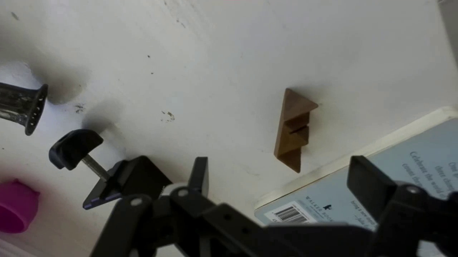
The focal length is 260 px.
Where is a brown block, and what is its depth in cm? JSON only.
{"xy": [289, 139], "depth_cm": 18.7}
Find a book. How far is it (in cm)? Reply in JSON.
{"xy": [425, 171], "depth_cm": 21.4}
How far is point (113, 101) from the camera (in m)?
0.22
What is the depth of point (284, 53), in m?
0.17
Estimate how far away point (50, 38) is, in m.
0.19
